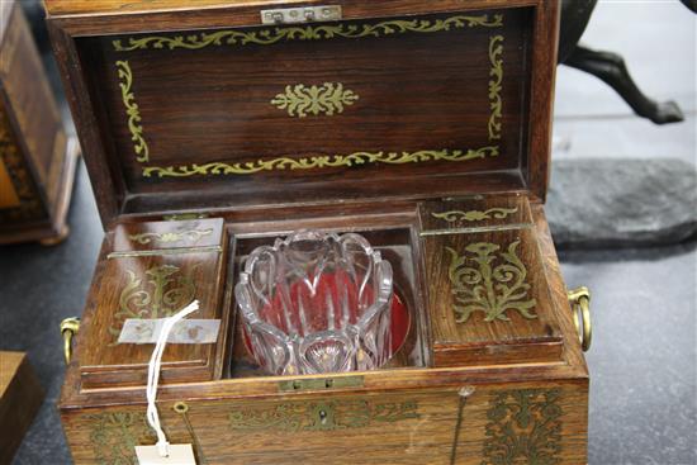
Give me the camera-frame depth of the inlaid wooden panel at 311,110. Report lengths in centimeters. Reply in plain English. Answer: In this image, the depth of the inlaid wooden panel at 311,110 is roughly 99.4 centimeters.
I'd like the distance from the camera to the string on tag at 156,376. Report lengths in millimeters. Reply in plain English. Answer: The string on tag at 156,376 lies at roughly 879 millimeters from the camera.
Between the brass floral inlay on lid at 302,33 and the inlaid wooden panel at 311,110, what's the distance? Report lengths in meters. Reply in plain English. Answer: Going straight from the brass floral inlay on lid at 302,33 to the inlaid wooden panel at 311,110 covers 0.061 meters.
